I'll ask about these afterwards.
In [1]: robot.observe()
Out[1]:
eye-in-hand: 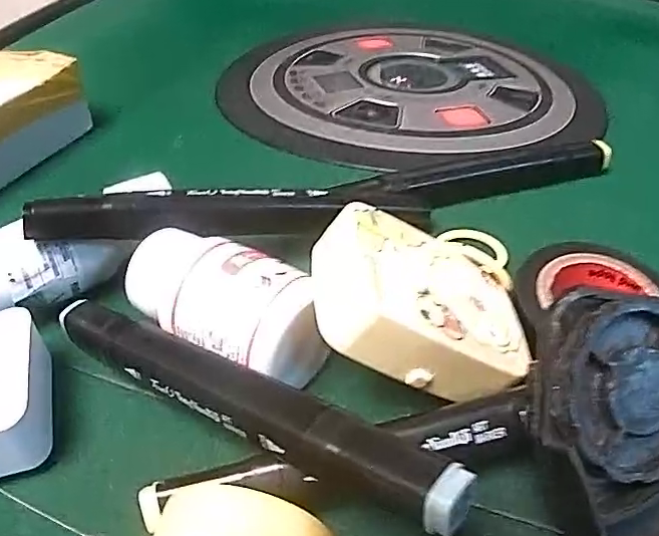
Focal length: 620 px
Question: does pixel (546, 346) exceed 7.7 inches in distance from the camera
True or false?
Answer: False.

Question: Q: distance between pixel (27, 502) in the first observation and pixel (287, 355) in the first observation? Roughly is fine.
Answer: 3 inches.

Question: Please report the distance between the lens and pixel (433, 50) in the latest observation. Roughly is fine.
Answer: 15 inches.

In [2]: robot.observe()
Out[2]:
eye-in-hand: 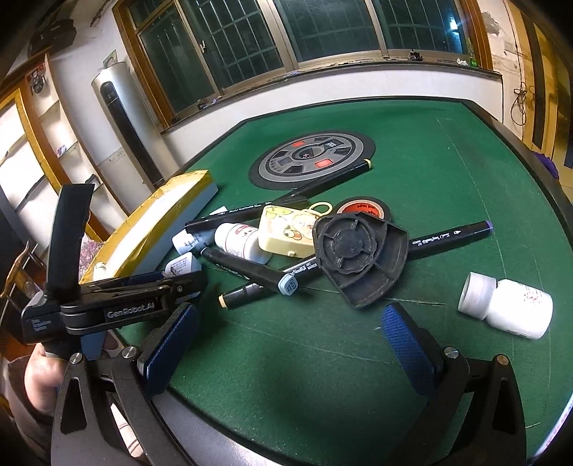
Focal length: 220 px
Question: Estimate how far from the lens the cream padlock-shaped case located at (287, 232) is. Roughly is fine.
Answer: 7 inches.

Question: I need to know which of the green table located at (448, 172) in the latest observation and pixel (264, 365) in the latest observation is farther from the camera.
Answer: The green table located at (448, 172) in the latest observation.

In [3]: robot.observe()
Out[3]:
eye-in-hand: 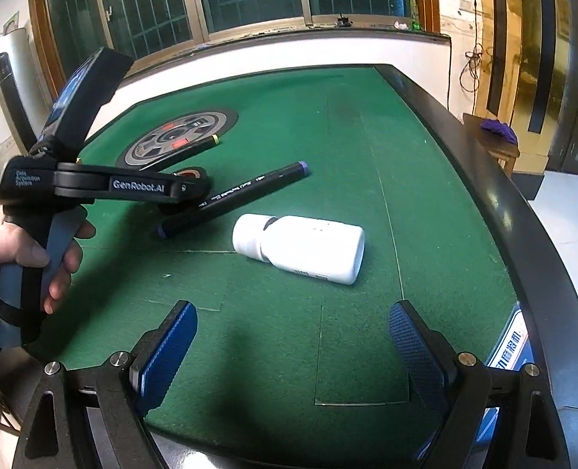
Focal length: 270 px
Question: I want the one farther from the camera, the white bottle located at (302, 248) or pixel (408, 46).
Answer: Pixel (408, 46).

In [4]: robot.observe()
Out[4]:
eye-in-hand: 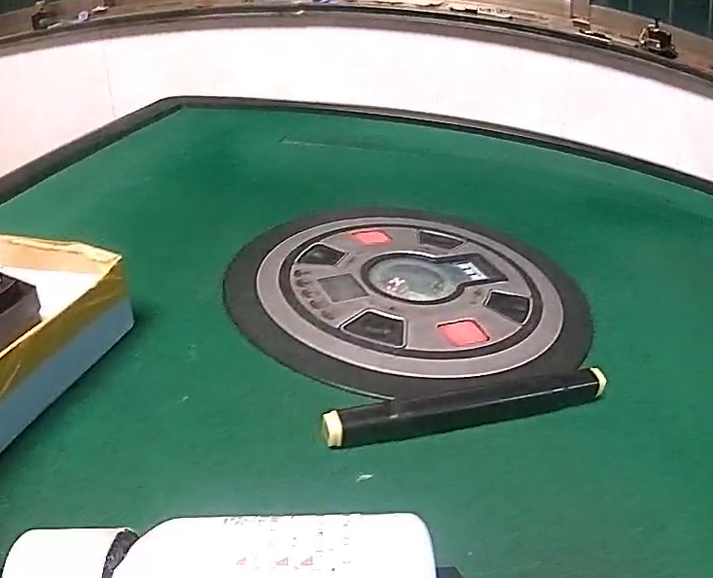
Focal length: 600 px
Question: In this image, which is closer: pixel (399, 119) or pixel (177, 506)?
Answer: Pixel (177, 506).

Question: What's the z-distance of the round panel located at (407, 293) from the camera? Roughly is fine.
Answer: 13 inches.

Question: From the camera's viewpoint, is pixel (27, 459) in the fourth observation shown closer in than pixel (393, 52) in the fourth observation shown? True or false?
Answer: True.

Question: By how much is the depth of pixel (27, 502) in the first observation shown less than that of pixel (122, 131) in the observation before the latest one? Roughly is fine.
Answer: 14 inches.

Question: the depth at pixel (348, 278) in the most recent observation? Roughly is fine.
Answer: 14 inches.

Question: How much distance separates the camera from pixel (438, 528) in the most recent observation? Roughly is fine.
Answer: 8 inches.

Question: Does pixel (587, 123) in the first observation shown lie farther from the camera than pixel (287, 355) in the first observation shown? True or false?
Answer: True.

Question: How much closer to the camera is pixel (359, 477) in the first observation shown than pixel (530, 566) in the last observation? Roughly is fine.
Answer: 3 inches.

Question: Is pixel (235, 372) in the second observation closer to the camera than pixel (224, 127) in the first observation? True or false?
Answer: True.

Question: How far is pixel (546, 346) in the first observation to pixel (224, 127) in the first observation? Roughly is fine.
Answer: 9 inches.

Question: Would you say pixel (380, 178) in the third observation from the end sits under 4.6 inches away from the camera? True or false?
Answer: False.

